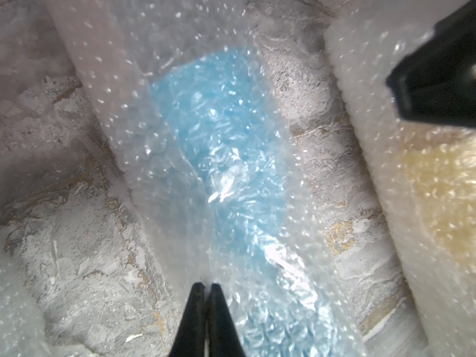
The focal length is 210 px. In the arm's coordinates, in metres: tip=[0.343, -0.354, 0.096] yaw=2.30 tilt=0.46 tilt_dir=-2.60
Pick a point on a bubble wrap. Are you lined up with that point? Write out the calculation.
Bubble wrap: pixel (442, 171)
Spot straight below the gripper: (200, 242)
Error right in the picture ≈ 0.136 m
Error up in the picture ≈ 0.054 m
Picture right, in the arm's axes = (cos(yaw), sin(yaw)) = (cos(2.30), sin(2.30)) = (-0.666, 0.746)
Picture up, in the arm's axes = (-sin(yaw), cos(yaw)) = (-0.746, -0.666)
Move = error right × picture right + error up × picture up = 0.136 × (-0.666, 0.746) + 0.054 × (-0.746, -0.666) = (-0.131, 0.065) m
New position = tip + move = (0.343, -0.354) + (-0.131, 0.065) = (0.212, -0.289) m
Length of the move = √((-0.131)² + 0.065²) = 0.146 m
Lined up (within 0.02 m)? 0.146 ≥ 0.02, so no
